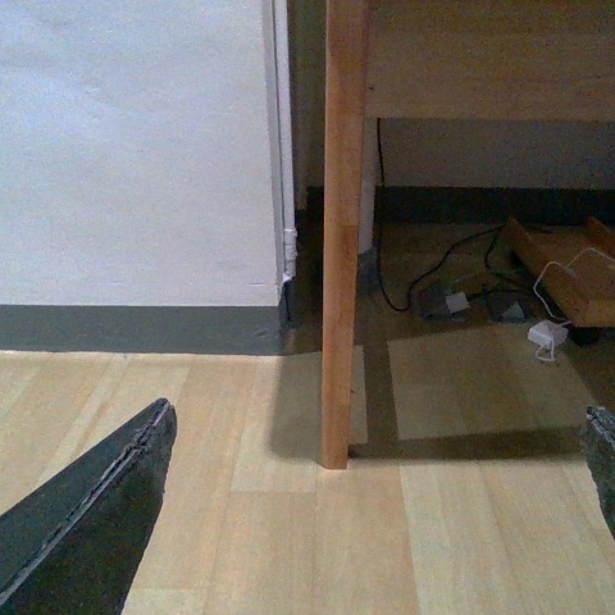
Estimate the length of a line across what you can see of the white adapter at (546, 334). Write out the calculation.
Physical size ≈ 6.7 cm
Opposite edges: (532, 327), (563, 342)
Size in pixels = √((563 − 532)² + (342 − 327)²) = 34 px
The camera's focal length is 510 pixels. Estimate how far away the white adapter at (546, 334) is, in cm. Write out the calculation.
Distance = focal length × physical size ÷ size in pixels = 510 × 6.7 ÷ 34 = 100.5 cm
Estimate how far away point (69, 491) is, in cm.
7.3
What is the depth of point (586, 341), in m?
1.060
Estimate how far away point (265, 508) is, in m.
0.710
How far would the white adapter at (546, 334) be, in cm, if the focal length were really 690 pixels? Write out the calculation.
Distance = focal length × physical size ÷ size in pixels = 690 × 6.7 ÷ 34 = 136.0 cm
